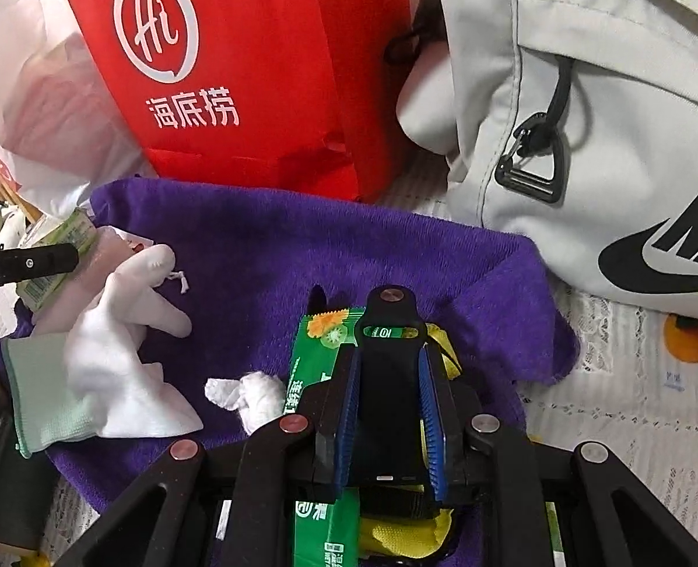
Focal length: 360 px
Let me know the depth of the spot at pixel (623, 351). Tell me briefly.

Looks like 6.0 inches.

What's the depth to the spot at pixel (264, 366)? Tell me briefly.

Roughly 7.3 inches from the viewpoint.

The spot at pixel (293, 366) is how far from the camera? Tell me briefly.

About 5.9 inches from the camera.

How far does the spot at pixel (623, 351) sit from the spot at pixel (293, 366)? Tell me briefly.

About 6.8 inches.

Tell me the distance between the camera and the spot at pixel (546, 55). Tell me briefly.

It's about 4.3 inches away.

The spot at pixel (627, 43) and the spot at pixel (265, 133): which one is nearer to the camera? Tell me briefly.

That would be the spot at pixel (627, 43).

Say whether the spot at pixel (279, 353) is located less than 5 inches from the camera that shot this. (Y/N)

N.

